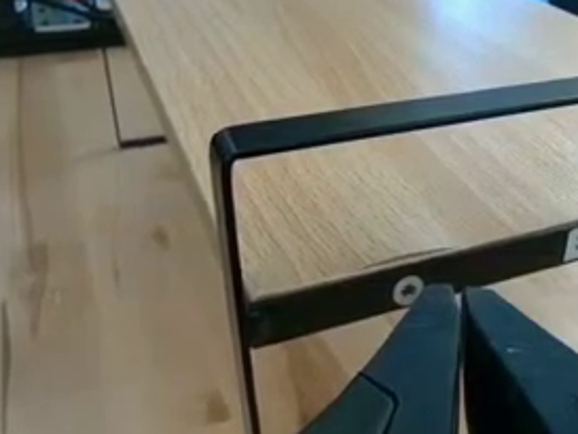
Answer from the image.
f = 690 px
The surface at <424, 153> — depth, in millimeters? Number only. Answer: 206
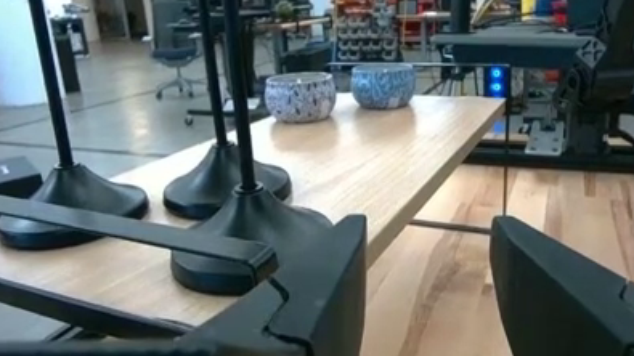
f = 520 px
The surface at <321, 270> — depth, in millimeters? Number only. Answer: 79
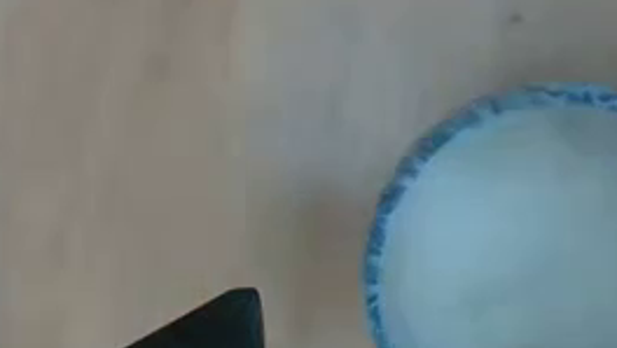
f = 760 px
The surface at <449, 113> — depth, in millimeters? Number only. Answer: 146
